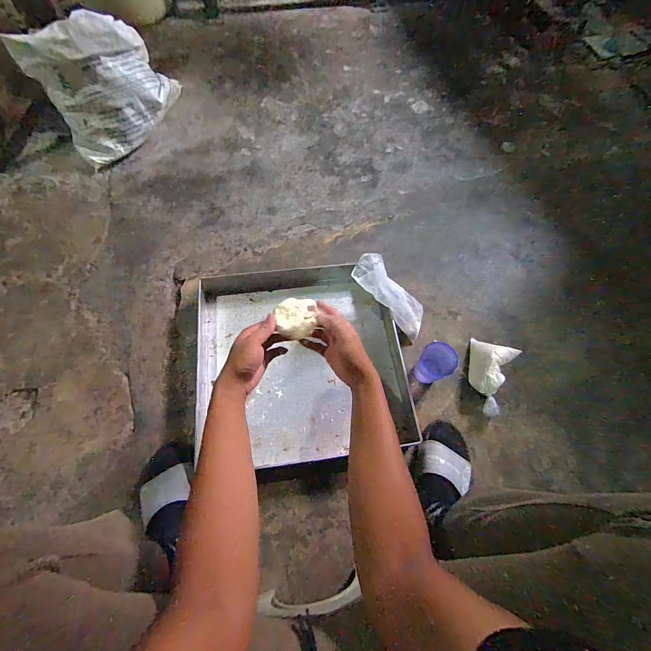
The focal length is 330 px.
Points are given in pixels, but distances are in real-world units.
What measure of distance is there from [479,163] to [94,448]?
1360 millimetres

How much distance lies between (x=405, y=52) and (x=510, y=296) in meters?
1.121

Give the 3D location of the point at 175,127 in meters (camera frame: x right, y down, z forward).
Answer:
(-0.492, -0.651, 1.080)

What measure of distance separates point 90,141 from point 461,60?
4.450 ft

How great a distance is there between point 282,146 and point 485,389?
95.1 cm

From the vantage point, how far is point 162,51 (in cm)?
124.2

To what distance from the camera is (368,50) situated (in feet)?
4.313

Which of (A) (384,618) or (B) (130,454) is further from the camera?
(B) (130,454)

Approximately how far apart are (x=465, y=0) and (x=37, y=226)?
1722mm

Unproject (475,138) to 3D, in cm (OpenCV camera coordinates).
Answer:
(54.7, -68.2, 120.0)

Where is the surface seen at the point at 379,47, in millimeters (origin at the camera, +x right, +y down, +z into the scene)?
(218, -1116, 1321)

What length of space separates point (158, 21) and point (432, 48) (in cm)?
111.2

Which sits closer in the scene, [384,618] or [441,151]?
[384,618]

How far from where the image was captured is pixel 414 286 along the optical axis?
0.877m

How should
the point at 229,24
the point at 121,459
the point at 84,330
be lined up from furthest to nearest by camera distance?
the point at 229,24, the point at 84,330, the point at 121,459

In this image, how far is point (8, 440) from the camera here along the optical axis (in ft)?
2.305

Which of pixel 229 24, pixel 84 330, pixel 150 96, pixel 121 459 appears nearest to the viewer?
pixel 121 459

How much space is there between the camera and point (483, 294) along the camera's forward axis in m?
0.855

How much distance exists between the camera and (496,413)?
721mm

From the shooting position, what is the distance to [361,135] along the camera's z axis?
3.662ft

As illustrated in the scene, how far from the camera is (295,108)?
3.807ft

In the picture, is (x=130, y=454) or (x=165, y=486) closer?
(x=165, y=486)

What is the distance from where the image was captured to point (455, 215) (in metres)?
1.022
